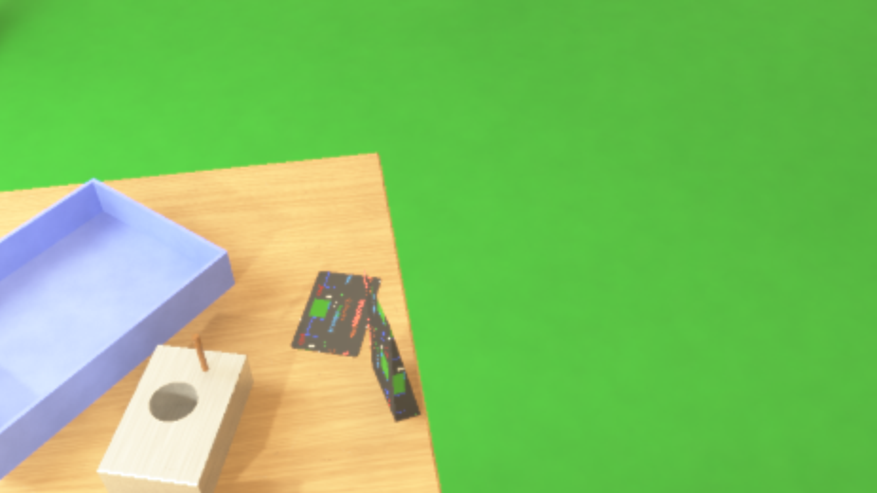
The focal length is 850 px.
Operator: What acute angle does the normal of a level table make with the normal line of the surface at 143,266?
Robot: Around 0 degrees.
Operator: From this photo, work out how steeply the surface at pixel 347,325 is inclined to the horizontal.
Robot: Around 0 degrees.
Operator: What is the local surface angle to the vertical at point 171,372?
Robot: Around 89 degrees.
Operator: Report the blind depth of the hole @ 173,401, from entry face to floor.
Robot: Around 1 in.
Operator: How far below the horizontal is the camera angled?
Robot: Around 43 degrees.
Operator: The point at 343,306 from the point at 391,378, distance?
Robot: Around 5 in.
